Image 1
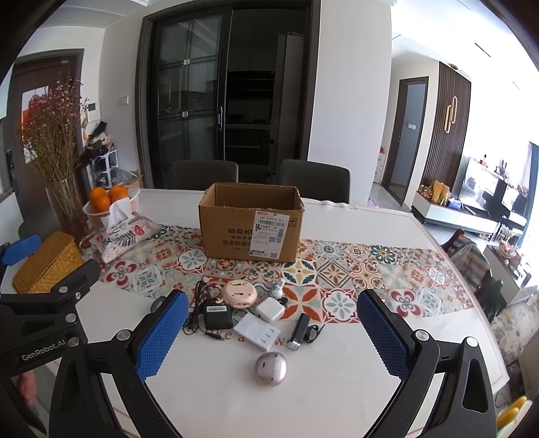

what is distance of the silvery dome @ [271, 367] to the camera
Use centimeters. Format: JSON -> {"estimate_cm": 27.4}
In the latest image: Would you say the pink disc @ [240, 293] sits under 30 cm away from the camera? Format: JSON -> {"estimate": false}
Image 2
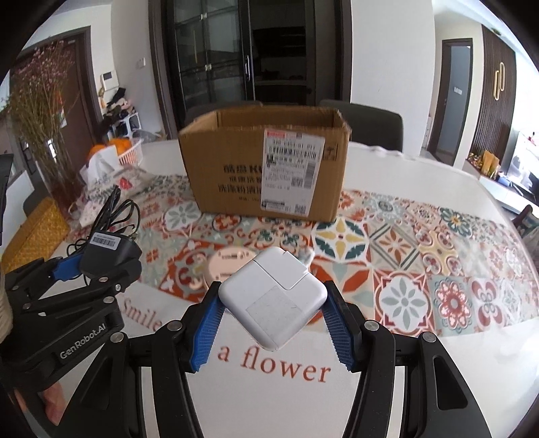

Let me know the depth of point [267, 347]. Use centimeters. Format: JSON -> {"estimate_cm": 8.6}
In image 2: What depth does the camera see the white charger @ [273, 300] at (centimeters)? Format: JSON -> {"estimate_cm": 9.6}
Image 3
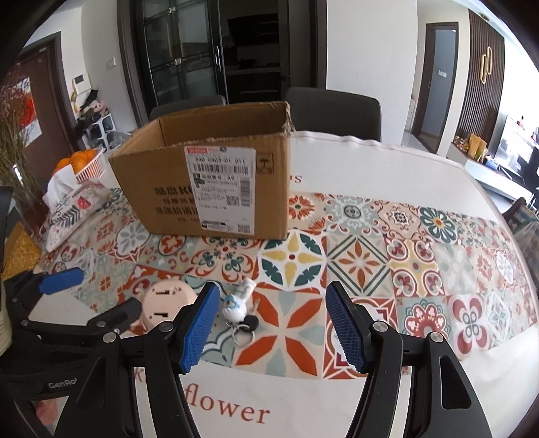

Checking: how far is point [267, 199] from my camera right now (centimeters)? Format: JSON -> {"estimate_cm": 23.2}
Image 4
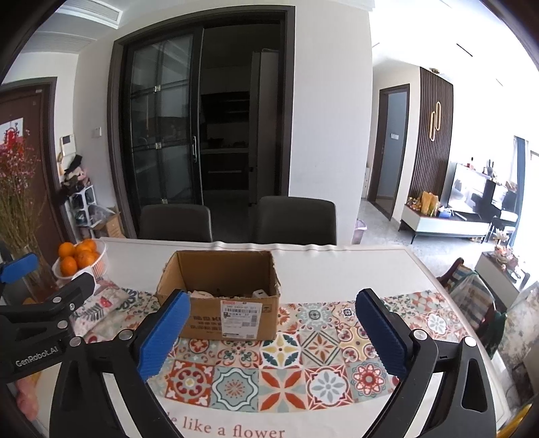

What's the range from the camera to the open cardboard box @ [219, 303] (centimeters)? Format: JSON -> {"estimate_cm": 34.8}
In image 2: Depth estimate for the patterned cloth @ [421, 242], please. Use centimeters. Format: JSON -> {"estimate_cm": 28.3}
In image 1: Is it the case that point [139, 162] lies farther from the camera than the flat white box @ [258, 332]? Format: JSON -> {"estimate": true}
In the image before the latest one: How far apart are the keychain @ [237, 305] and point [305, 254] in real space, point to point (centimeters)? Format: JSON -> {"estimate_cm": 11.6}
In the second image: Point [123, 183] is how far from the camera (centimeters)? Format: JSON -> {"estimate_cm": 39.1}
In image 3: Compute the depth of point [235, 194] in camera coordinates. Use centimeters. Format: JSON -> {"estimate_cm": 23.0}
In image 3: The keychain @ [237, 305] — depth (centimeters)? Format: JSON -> {"estimate_cm": 20.3}
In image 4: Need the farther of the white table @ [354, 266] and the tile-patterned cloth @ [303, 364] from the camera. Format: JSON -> {"estimate": "white table"}
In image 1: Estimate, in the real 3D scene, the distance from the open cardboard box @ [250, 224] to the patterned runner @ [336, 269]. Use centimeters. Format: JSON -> {"estimate_cm": 25.2}
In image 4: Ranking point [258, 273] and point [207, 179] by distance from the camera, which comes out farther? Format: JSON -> {"estimate": "point [207, 179]"}
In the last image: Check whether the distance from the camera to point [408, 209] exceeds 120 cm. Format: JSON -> {"estimate": true}
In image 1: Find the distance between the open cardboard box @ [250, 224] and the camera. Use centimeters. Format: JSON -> {"estimate_cm": 46.2}
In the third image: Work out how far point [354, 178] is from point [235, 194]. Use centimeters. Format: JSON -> {"estimate_cm": 27.0}
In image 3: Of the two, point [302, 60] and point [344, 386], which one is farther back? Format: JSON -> {"estimate": "point [302, 60]"}
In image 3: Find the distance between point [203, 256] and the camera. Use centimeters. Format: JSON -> {"estimate_cm": 27.5}
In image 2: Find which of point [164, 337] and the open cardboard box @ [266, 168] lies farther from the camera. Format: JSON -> {"estimate": "open cardboard box @ [266, 168]"}
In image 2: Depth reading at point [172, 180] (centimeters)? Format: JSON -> {"estimate_cm": 46.6}
